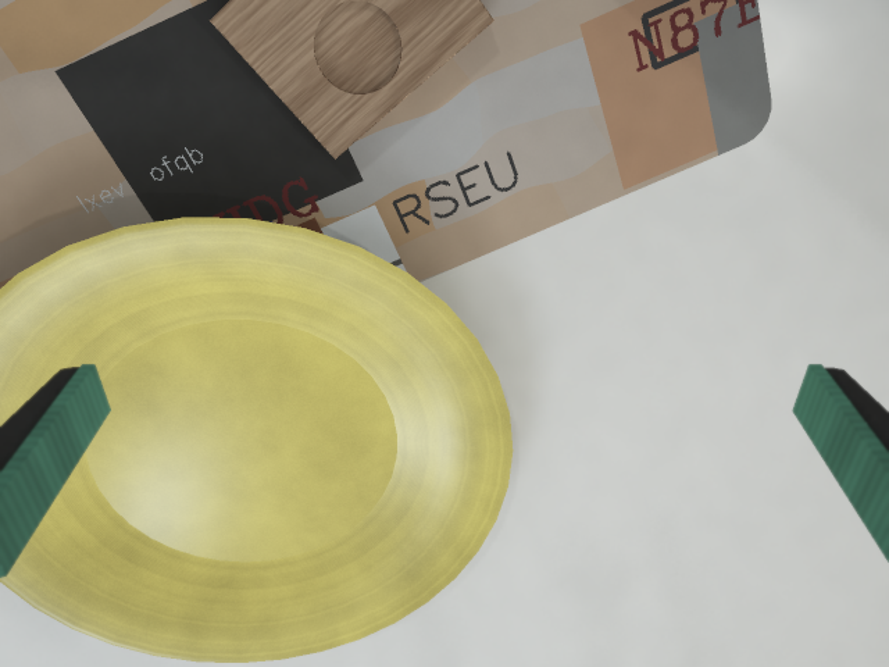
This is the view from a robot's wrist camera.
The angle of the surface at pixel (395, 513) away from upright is 72°.
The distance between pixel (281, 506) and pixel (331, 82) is 20.6 centimeters.
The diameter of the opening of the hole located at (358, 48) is 3.1 centimeters.
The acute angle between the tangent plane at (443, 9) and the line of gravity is 90°.
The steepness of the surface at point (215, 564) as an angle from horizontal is 15°.
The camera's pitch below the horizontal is 60°.
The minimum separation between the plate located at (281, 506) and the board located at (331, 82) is 2.8 centimeters.
